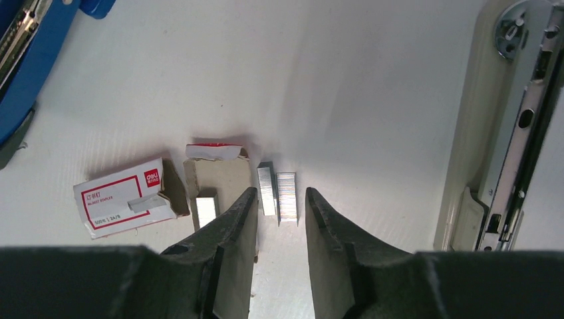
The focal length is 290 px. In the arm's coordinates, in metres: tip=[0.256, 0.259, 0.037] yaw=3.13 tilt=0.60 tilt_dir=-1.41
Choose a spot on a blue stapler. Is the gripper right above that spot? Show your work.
Blue stapler: pixel (36, 20)
Going straight down, the gripper lands at: (287, 171)
Error right in the image ~ -0.125 m
Error up in the image ~ 0.085 m
Image right, in the arm's axes = (cos(yaw), sin(yaw)) = (cos(3.13), sin(3.13)) = (-1.000, 0.012)
Image up, in the arm's axes = (-sin(yaw), cos(yaw)) = (-0.012, -1.000)
Move = error right * image right + error up * image up = -0.125 * (-1.000, 0.012) + 0.085 * (-0.012, -1.000) = (0.124, -0.087) m
Goal = tip + move = (0.256, 0.259) + (0.124, -0.087) = (0.380, 0.172) m
Length of the move = sqrt(0.124**2 + (-0.087)**2) = 0.151 m
Lined up (within 0.02 m)? 0.151 >= 0.02, so no
